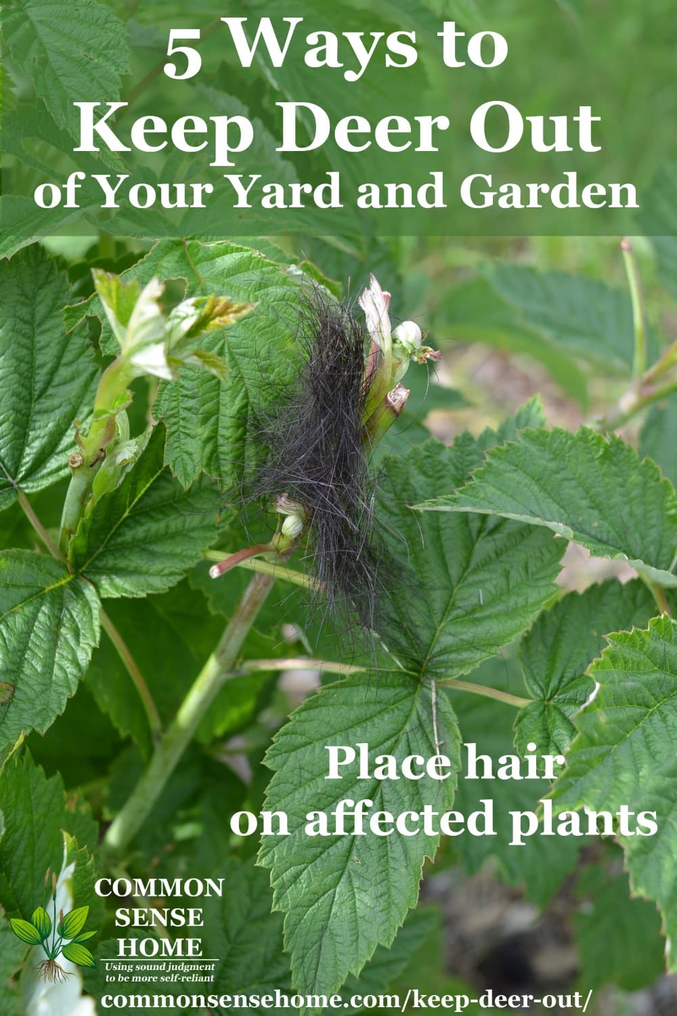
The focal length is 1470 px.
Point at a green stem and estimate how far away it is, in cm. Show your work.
Pixel: (188, 717)
Edges: (111, 851), (269, 575)
Span in pixels = √((269 − 111)² + (851 − 575)²) = 318 px
Physical span ≈ 8.5 cm
Depth = focal length × physical span / span in pixels = 1470 × 8.5 / 318 = 39.3 cm
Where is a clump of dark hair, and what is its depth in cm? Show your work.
Pixel: (328, 457)
Edges: (316, 286), (340, 613)
Span in pixels = √((340 − 316)² + (613 − 286)²) = 328 px
Physical span ≈ 7.8 cm
Depth = focal length × physical span / span in pixels = 1470 × 7.8 / 328 = 35.0 cm
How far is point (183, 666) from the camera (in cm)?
43.3
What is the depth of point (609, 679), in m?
0.343
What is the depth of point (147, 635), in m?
0.430
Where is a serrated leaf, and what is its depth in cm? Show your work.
Pixel: (350, 867)
Edges: (314, 991), (380, 674)
Span in pixels = √((380 − 314)² + (991 − 674)²) = 324 px
Physical span ≈ 7.7 cm
Depth = focal length × physical span / span in pixels = 1470 × 7.7 / 324 = 34.9 cm
